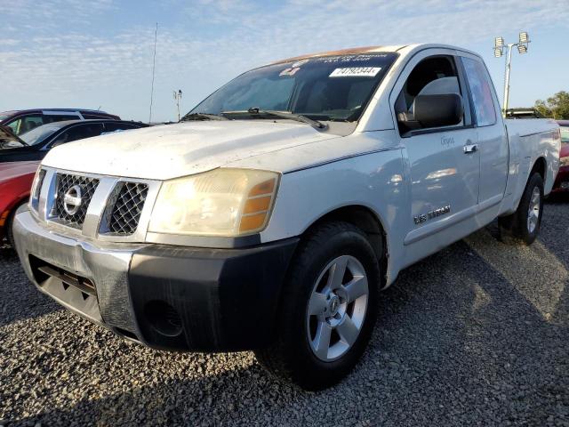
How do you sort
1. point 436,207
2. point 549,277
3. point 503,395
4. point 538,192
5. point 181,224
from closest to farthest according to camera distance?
1. point 181,224
2. point 503,395
3. point 436,207
4. point 549,277
5. point 538,192

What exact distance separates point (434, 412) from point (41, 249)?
6.33ft

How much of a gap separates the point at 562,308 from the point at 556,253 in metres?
1.52

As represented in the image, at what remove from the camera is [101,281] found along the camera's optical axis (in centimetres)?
177

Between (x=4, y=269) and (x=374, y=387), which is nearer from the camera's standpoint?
(x=374, y=387)

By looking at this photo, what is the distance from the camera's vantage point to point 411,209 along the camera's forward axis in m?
2.53

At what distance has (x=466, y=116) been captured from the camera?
3273 millimetres

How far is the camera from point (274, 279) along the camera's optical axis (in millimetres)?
1740

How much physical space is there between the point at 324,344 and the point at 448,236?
1.41 m

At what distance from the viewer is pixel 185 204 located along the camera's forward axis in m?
1.75

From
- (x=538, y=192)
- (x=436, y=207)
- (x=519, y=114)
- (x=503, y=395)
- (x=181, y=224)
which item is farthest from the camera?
(x=519, y=114)

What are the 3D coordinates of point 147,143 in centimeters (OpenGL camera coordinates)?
(-64, 32, -209)

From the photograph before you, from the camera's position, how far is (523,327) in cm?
276

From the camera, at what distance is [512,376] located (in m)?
2.24

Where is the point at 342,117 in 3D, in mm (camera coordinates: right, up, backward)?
(325, 533, -2510)

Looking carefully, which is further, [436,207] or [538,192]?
[538,192]

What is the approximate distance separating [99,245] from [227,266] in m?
0.58

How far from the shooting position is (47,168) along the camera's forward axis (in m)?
2.38

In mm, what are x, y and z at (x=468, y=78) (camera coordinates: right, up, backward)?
(1428, 1048, -3498)

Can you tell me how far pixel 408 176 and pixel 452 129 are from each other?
0.76m

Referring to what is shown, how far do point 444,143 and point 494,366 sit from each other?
134 cm

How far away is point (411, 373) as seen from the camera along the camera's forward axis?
7.50 feet

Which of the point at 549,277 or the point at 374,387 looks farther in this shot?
the point at 549,277
